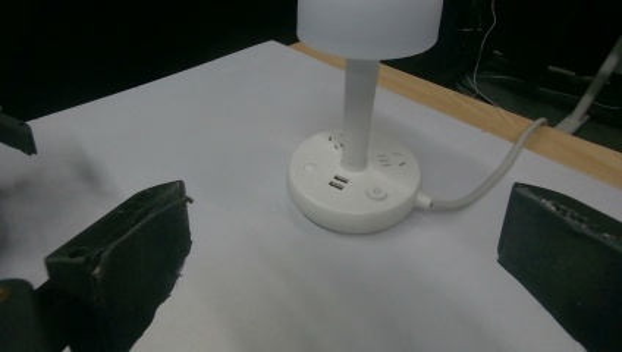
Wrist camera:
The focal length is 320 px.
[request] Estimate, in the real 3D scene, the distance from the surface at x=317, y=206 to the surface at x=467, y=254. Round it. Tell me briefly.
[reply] Around 12 cm, point to point.
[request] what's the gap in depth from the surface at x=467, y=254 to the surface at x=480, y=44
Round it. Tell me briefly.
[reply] The surface at x=480, y=44 sits 154 cm further back.
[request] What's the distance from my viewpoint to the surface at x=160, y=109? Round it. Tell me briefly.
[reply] About 41 cm from the camera.
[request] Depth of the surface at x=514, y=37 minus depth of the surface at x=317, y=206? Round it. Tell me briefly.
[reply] Roughly 142 cm farther from the camera.
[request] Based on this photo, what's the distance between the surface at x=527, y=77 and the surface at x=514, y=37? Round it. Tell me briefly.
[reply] Around 24 cm, point to point.
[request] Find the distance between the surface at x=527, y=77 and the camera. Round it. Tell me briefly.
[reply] About 176 cm.
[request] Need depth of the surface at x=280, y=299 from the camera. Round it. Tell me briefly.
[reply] Its depth is about 22 cm.
